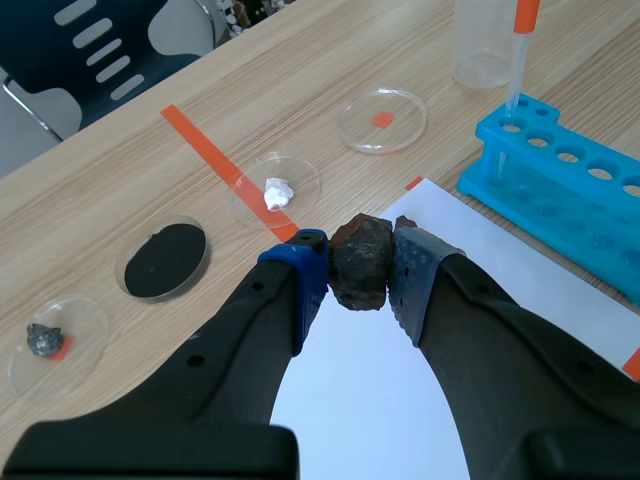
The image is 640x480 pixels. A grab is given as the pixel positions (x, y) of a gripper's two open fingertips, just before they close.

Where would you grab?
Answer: [[256, 207], [303, 187]]

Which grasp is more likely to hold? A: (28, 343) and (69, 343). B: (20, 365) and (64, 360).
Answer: A

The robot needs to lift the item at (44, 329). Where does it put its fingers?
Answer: [[27, 354], [72, 328]]

